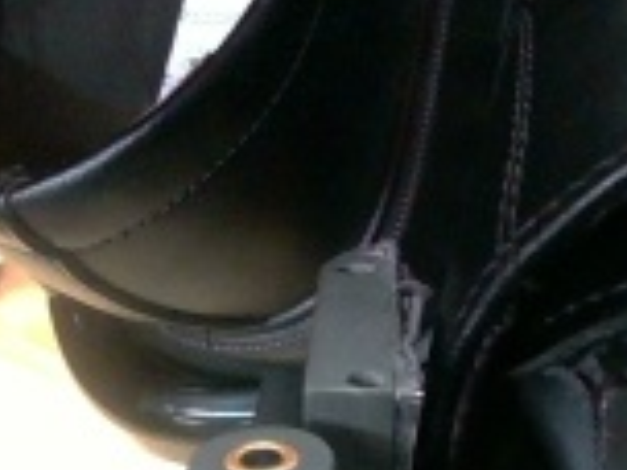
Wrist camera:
1. For this image, determine the depth of the point at (620,278).
Its depth is about 7 cm.
2. How do the point at (472,463) and the point at (195,187) compare, which is closer to the camera?
That would be the point at (472,463).
3. distance camera the point at (591,265)
I'd say 8 cm.
4. Need the closer of the point at (43,340) and the point at (455,80) to the camera.
Should be the point at (455,80).
5. is the point at (468,455) further away than 4.9 cm from cam
True or false?
True.
